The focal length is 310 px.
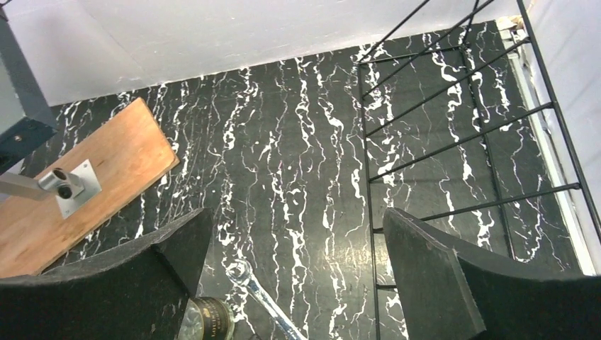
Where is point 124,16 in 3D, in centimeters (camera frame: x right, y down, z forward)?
(-33.2, -29.4, 57.1)

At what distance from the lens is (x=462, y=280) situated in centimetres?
7.9

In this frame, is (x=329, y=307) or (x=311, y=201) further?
(x=311, y=201)

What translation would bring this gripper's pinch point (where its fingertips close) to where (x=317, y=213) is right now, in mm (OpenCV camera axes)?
(35, 52, 380)

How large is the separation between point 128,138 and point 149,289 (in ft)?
2.280

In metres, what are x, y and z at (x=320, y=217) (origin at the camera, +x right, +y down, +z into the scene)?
(0.033, 0.076, 0.524)

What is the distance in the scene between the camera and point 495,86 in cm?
53.2

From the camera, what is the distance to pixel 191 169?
2.052 ft

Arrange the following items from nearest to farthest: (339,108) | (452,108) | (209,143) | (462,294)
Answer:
(462,294)
(452,108)
(339,108)
(209,143)

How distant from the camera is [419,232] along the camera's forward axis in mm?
105

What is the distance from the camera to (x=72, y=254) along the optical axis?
61.9 cm

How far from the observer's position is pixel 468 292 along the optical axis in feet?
0.249

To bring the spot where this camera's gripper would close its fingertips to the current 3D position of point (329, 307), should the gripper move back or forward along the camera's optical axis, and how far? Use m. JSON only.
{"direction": "forward", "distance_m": 0.321}

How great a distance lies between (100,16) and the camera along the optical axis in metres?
0.571

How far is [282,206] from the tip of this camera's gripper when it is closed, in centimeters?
40.3

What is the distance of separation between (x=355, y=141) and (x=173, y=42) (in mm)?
425

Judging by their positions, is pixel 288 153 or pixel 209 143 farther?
pixel 209 143

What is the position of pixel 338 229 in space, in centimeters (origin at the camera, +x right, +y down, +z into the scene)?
(6.2, 9.3, 51.1)

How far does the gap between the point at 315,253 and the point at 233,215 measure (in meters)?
0.168

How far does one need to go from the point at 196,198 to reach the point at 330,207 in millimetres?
264

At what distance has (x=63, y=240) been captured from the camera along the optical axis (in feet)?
2.053

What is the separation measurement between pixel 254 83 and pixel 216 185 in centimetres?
23.8

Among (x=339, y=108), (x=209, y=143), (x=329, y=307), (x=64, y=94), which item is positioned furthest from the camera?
(x=64, y=94)

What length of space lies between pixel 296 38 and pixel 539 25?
43.8 cm

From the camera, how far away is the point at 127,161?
2.162 ft

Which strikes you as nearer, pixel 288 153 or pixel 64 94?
pixel 288 153

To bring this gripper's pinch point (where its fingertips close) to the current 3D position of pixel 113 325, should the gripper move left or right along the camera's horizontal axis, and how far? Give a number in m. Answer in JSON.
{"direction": "left", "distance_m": 0.036}
